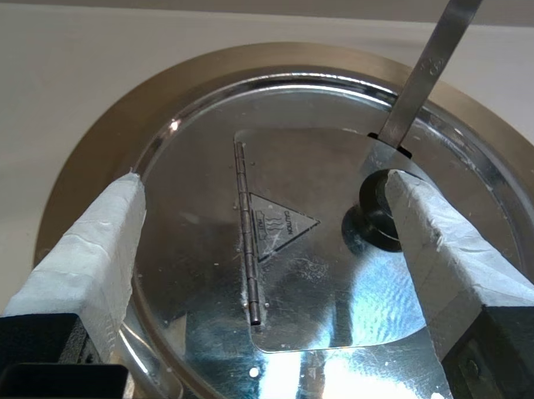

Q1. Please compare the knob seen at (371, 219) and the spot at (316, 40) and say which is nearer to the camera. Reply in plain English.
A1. Of the knob seen at (371, 219) and the spot at (316, 40), the lower depth value goes to the knob seen at (371, 219).

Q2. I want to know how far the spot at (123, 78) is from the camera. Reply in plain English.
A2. The z-distance from the camera to the spot at (123, 78) is 26.4 centimeters.

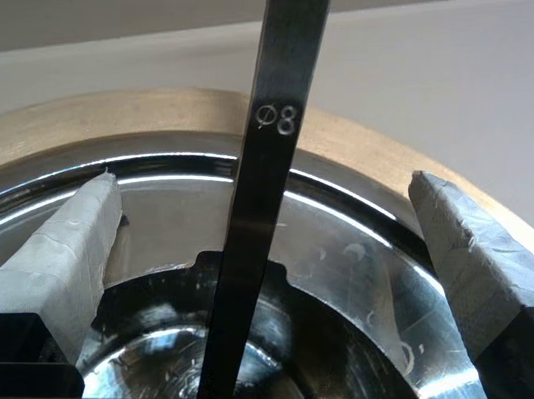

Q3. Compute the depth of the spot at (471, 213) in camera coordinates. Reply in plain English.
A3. The camera sees the spot at (471, 213) at a depth of 12.4 centimeters.

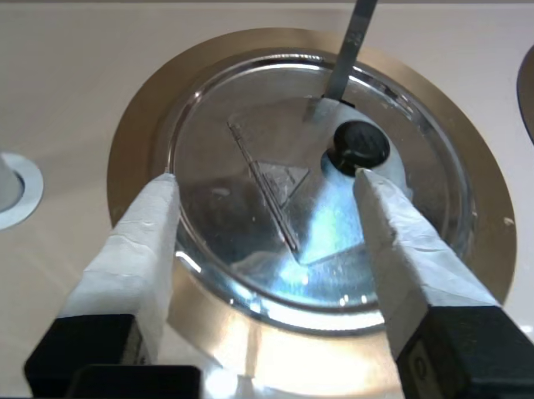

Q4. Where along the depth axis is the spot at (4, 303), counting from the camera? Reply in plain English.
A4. The spot at (4, 303) has a depth from the camera of 21.3 centimeters.

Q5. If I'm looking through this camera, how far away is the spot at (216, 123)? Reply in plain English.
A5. From the lens, the spot at (216, 123) is about 30.7 centimeters away.

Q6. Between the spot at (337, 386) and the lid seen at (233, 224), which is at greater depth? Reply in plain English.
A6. Measured from the camera, the farther of the spot at (337, 386) and the lid seen at (233, 224) is the lid seen at (233, 224).

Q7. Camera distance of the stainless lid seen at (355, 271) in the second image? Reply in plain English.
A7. The stainless lid seen at (355, 271) in the second image has a depth from the camera of 14.0 centimeters.

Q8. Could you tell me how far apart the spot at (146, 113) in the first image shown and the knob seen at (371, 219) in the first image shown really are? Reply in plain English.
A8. Straight-line distance, the spot at (146, 113) in the first image shown to the knob seen at (371, 219) in the first image shown: 15.0 centimeters.

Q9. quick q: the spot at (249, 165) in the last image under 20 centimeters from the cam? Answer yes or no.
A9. no

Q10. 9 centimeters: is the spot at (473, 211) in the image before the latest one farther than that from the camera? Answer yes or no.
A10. yes

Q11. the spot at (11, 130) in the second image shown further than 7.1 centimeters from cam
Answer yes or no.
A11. yes

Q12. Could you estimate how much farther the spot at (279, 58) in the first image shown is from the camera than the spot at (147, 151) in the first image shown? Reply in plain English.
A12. The range offset of the spot at (279, 58) in the first image shown beyond the spot at (147, 151) in the first image shown is 6.6 centimeters.

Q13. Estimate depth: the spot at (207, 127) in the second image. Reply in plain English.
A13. The distance between the camera and the spot at (207, 127) in the second image comes out to 16.3 centimeters.

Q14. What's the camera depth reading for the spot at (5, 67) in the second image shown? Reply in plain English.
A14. Along the camera's viewing axis, the spot at (5, 67) in the second image shown is 17.5 centimeters out.

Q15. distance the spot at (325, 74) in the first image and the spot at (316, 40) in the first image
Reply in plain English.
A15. distance from the spot at (325, 74) in the first image to the spot at (316, 40) in the first image is roughly 5.6 centimeters

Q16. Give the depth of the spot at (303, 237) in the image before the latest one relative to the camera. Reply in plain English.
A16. From where the picture was taken, the spot at (303, 237) in the image before the latest one is about 14.4 centimeters away.

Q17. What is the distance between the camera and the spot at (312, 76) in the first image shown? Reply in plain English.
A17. Judging by eye, the spot at (312, 76) in the first image shown is 27.9 centimeters from the camera.

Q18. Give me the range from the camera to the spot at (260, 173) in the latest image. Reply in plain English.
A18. The spot at (260, 173) in the latest image sits 29.2 centimeters from the camera.

